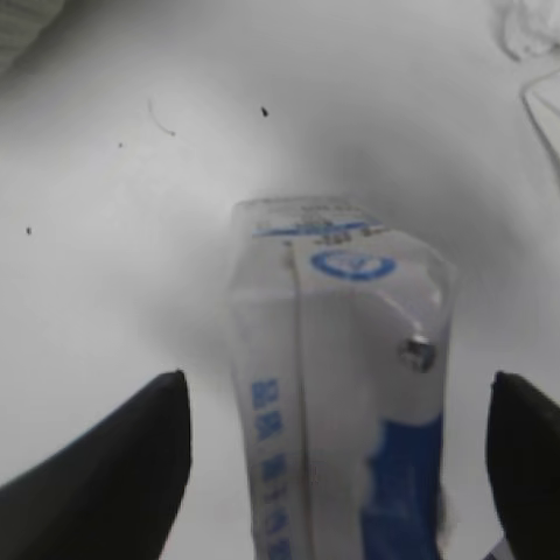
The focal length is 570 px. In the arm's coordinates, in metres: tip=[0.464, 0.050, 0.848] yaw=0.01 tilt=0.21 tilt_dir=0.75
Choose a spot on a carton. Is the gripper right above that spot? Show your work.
Carton: at (345, 350)
Spot straight below the gripper: (340, 418)
Gap right in the picture ≈ -0.004 m
Gap up in the picture ≈ 0.026 m
Picture right, in the arm's axes = (cos(yaw), sin(yaw)) = (cos(0.01), sin(0.01)) = (1.000, 0.010)
Picture up, in the arm's axes = (-sin(yaw), cos(yaw)) = (-0.010, 1.000)
Move = gap right * picture right + gap up * picture up = -0.004 * (1.000, 0.010) + 0.026 * (-0.010, 1.000) = (-0.004, 0.026) m
New position = tip + move = (0.464, 0.050) + (-0.004, 0.026) = (0.460, 0.076) m
Distance to move = sqrt((-0.004)^2 + 0.026^2) = 0.026 m
Lined up (within 0.02 m)? 0.026 >= 0.02, so no
